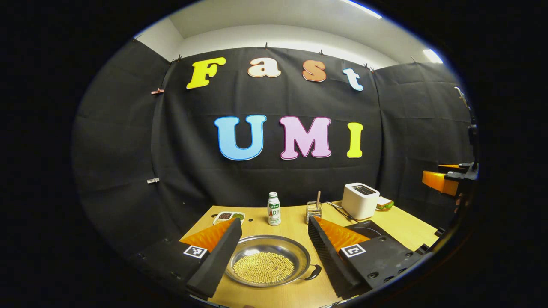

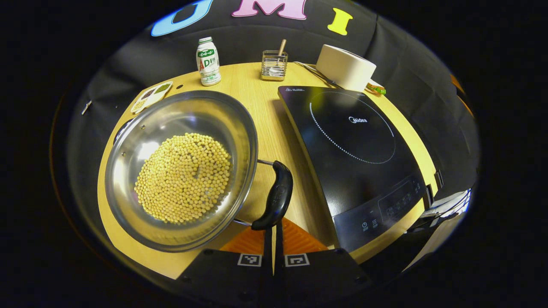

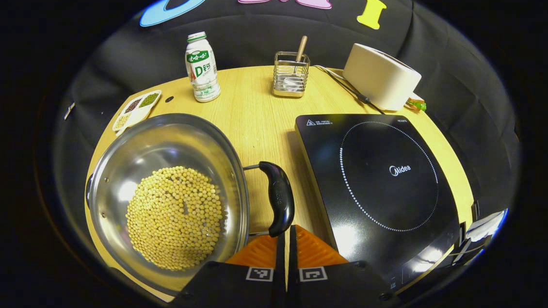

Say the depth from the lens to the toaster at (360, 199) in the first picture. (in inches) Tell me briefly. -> Roughly 21.4in.
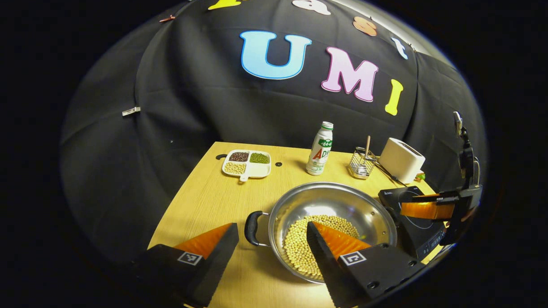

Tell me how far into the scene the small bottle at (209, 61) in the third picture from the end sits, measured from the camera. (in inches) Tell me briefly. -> Roughly 10.5in.
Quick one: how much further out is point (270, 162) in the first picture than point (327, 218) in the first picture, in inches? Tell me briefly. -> Just about 9.5in.
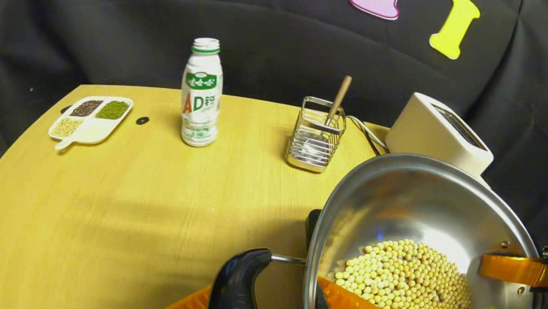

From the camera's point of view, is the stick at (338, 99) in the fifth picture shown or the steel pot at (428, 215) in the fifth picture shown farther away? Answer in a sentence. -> That would be the stick.
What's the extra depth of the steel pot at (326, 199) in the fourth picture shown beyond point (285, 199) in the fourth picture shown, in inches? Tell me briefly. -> Looks like 2.0in.
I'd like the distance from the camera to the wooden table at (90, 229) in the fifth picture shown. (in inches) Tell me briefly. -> Maybe 9.1in.
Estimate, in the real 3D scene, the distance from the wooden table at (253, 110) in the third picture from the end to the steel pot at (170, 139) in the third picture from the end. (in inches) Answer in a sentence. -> My estimate is 7.1in.
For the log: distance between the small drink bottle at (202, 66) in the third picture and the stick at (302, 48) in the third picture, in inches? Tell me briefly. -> Roughly 9.3in.
